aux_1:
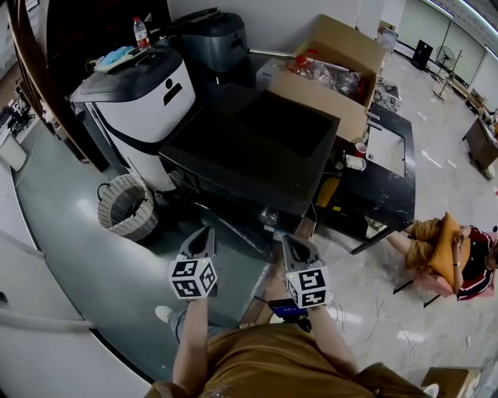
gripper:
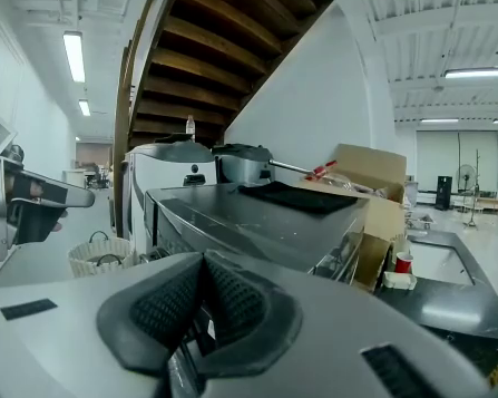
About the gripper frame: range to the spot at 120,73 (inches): 45.6
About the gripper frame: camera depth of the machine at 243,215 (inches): 14.2
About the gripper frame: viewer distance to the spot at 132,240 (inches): 36.9
